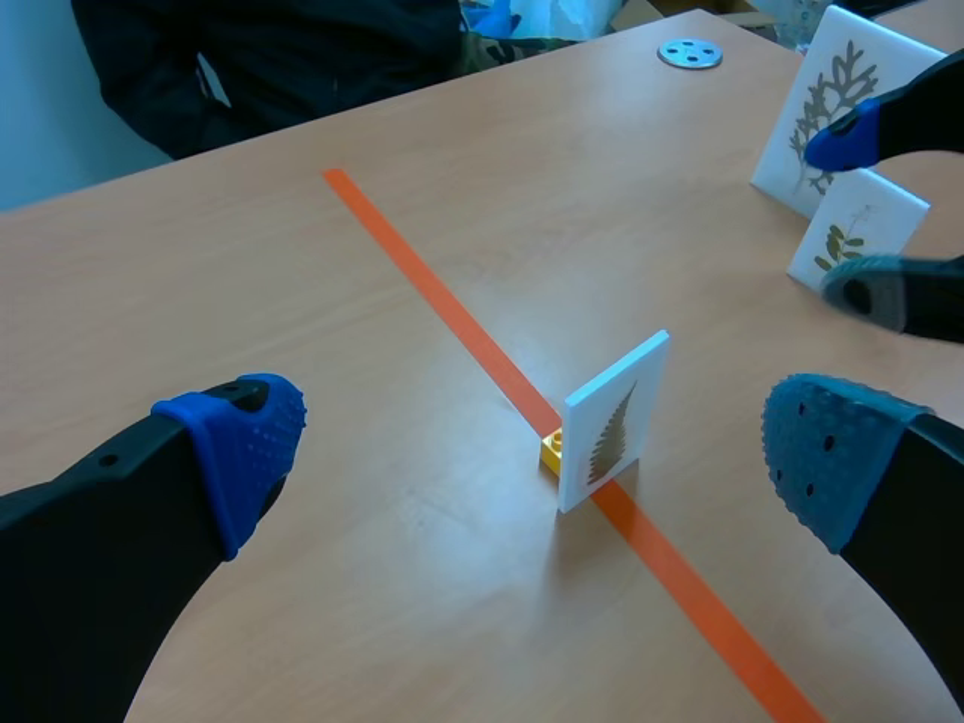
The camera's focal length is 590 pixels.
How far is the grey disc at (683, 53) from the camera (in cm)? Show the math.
Physical span ~ 7.1 cm
Endpoints: (658, 53), (722, 53)
Span in pixels = 722 - 658 = 64 px
Distance from the camera = focal length * physical span / span in pixels = 590 * 7.1 / 64 = 65.5 cm
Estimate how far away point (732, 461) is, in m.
0.355
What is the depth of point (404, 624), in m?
0.300
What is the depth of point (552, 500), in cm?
34.0
